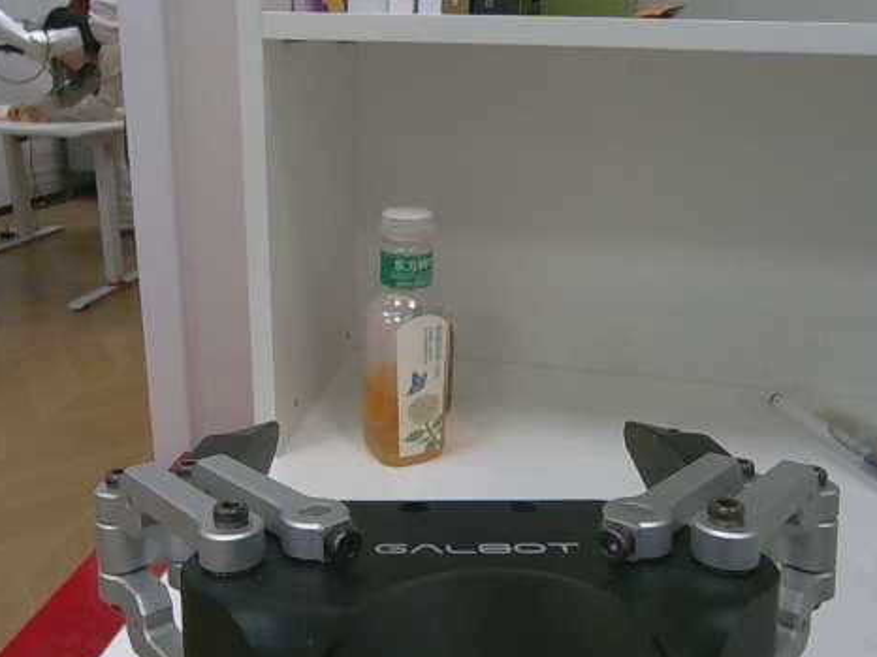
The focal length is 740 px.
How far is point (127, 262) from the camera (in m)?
3.581
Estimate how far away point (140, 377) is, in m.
2.430
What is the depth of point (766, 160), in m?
0.690
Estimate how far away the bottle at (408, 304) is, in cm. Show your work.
True span ≈ 20.5 cm
Opposite edges: (404, 464), (412, 208)
Apparent span = √((412 - 404)² + (464 - 208)²) = 256 px
Depth = focal length × true span / apparent span = 740 × 20.5 / 256 = 59.3 cm
